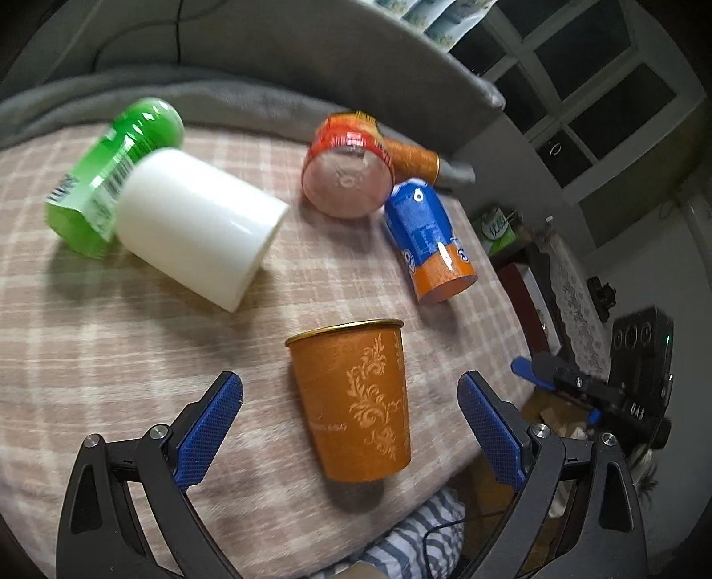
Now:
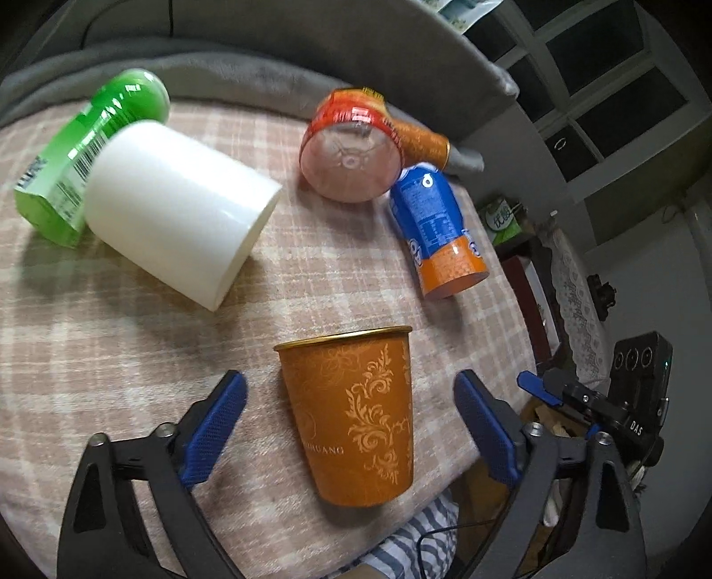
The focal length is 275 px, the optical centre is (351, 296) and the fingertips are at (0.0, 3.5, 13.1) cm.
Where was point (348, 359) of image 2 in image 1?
[348, 346]
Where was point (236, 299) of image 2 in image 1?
[250, 304]
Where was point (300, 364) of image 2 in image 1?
[306, 353]
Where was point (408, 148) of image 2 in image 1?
[400, 165]
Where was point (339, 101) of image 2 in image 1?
[335, 126]
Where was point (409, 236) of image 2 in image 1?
[403, 246]
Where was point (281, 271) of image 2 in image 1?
[288, 280]
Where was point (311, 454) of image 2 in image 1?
[318, 434]
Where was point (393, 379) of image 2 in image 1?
[387, 363]
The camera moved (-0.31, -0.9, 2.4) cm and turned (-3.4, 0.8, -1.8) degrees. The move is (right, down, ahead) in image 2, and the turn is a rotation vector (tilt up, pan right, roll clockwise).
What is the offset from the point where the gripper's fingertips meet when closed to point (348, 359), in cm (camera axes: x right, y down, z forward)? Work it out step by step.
Same point in image 1: (348, 346)
Lens distortion: small
Corrected for the turn = (348, 346) rotated by (3.4, -0.8, 1.8) degrees = (343, 329)
Disparity in y = 329 − 359 = -30 px
Pixels from centre = 329 − 296 = 33 px
Depth = (focal length × move down − pixels from centre × move ahead) ÷ disparity = (275 × (-0.9) − 33 × 2.4) ÷ (-30) = (-247.5 − 79.2) ÷ (-30) = -326.7 ÷ (-30) = 10.9 cm
Right of the camera = (x − centre x) × depth ÷ focal length = (348 − 351) × 10.9 ÷ 275 = -0.1 cm
Down from the camera = (y − centre y) × depth ÷ focal length = (359 − 296) × 10.9 ÷ 275 = 2.5 cm
Offset = (right, down, depth) − fingertips = (-0.1, 2.5, 10.9) − (0.0, 3.5, 13.1) = (-0.1, -1.0, -2.2) cm
Between the fingers? maybe
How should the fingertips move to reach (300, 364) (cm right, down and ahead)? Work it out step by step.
Same point in image 1: (306, 353)
Lens distortion: small
Corrected for the turn = (306, 353) rotated by (3.4, -0.8, 1.8) degrees = (301, 335)
Disparity in y = 335 − 364 = -29 px
Pixels from centre = 335 − 296 = 39 px
Depth = (focal length × move down − pixels from centre × move ahead) ÷ disparity = (275 × (-0.9) − 39 × 2.4) ÷ (-29) = (-247.5 − 93.6) ÷ (-29) = -341.1 ÷ (-29) = 11.8 cm
Right of the camera = (x − centre x) × depth ÷ focal length = (300 − 351) × 11.8 ÷ 275 = -2.2 cm
Down from the camera = (y − centre y) × depth ÷ focal length = (364 − 296) × 11.8 ÷ 275 = 2.9 cm
Offset = (right, down, depth) − fingertips = (-2.2, 2.9, 11.8) − (0.0, 3.5, 13.1) = (-2.2, -0.6, -1.3) cm
Between the fingers? maybe
